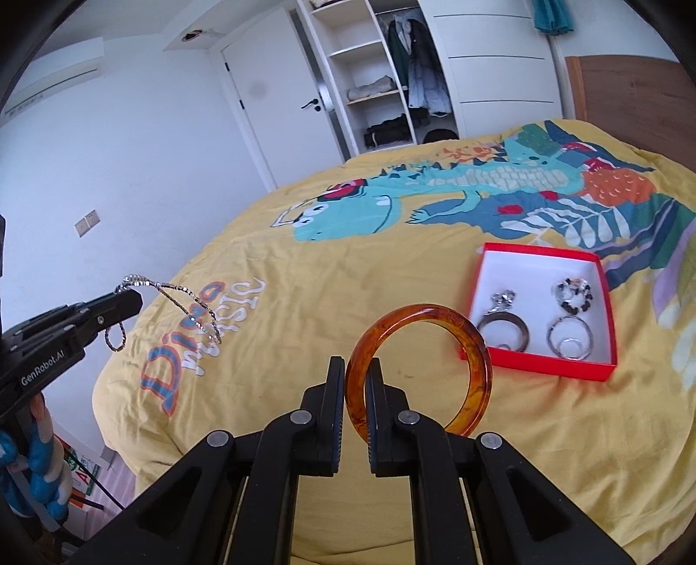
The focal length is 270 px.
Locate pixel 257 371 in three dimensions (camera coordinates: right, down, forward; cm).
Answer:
(-15.1, 11.6, 39.0)

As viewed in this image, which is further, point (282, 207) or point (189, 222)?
point (189, 222)

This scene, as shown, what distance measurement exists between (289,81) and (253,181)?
1.049 m

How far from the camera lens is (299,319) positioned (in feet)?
1.522

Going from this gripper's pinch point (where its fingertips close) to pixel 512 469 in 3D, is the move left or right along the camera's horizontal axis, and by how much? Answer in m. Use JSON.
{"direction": "right", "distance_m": 0.039}

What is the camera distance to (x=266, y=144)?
2.142 m

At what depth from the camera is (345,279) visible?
1.661 ft

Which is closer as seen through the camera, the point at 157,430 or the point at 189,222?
the point at 157,430

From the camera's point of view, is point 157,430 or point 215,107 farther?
point 215,107

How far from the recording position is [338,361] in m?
0.114

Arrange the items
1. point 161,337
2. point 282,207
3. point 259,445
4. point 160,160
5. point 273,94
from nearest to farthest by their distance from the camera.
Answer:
point 259,445, point 161,337, point 282,207, point 160,160, point 273,94

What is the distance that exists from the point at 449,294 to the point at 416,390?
16.6cm

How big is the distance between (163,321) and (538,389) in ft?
2.818

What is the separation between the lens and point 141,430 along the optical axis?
1.028 feet

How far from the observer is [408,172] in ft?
2.863

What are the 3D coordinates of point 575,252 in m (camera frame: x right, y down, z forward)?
(0.348, -0.070, 0.312)

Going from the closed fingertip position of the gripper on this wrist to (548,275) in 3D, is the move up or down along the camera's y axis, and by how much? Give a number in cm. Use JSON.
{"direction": "up", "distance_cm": 7.0}

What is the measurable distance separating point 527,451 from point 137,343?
897mm

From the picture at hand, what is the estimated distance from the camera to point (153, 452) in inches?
10.93

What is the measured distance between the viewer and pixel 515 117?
1115mm

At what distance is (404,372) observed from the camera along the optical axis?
319 mm

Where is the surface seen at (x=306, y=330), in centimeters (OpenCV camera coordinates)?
(-7.9, 5.5, 43.6)

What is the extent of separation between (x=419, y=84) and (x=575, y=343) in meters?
1.641

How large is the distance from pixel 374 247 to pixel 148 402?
22.46 inches

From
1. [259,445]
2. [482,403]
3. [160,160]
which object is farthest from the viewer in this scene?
[160,160]

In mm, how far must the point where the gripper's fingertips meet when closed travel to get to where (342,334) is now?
277

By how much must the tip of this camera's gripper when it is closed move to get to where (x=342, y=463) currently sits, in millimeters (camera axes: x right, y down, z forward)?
(-13, 143, 121)
